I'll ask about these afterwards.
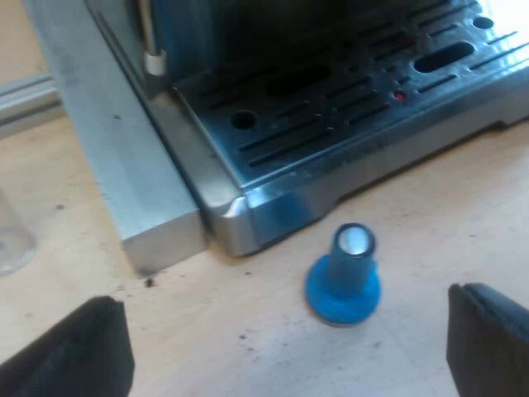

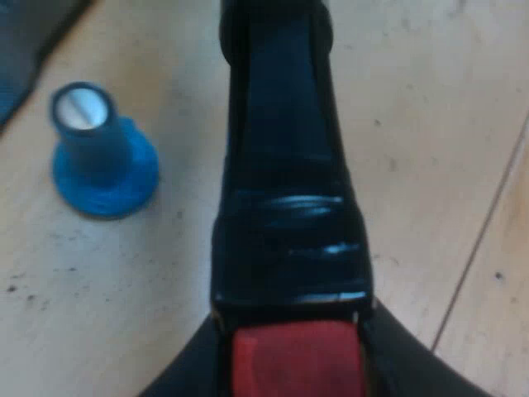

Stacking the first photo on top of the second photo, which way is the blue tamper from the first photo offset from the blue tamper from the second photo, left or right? right
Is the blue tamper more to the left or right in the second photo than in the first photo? left
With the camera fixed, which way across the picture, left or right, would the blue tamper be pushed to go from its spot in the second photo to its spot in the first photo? right
